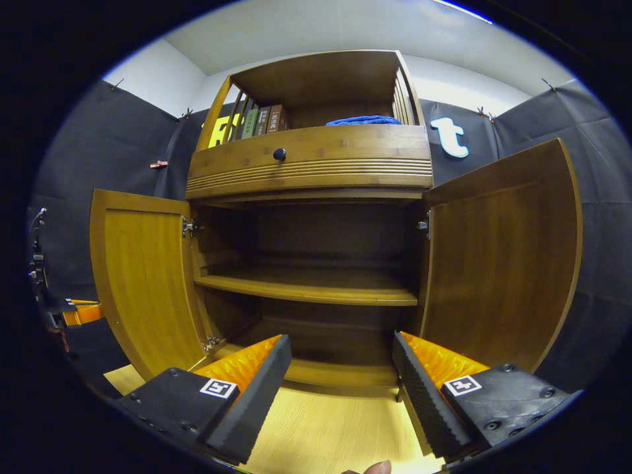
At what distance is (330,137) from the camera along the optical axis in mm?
363

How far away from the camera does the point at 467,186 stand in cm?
19.6

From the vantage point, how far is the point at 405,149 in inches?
12.99

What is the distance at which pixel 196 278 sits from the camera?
0.462 m

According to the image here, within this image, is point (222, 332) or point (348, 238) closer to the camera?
point (222, 332)

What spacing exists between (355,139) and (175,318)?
1.884 ft

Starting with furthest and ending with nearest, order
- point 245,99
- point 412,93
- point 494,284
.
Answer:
1. point 245,99
2. point 412,93
3. point 494,284

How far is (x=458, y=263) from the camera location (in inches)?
8.86

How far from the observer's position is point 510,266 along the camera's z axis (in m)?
0.124

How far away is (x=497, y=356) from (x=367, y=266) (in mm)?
574

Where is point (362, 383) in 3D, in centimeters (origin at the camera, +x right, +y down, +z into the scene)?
(10.3, 41.5, 39.7)

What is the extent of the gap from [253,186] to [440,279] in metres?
0.385

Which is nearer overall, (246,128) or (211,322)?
(211,322)

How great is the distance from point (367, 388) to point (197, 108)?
1.703 m

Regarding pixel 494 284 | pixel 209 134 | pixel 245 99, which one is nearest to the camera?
pixel 494 284

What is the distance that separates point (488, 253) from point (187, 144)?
1.332 metres

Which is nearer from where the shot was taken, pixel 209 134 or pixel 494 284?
pixel 494 284

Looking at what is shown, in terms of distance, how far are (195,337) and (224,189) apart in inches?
16.49

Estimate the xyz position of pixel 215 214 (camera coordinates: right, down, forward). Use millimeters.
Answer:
(-282, -72, 542)

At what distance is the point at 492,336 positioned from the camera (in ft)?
0.423

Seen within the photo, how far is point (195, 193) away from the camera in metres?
0.429

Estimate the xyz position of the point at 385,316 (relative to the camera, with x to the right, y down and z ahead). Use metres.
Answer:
(0.250, 0.335, 0.693)

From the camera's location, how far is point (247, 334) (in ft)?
2.025
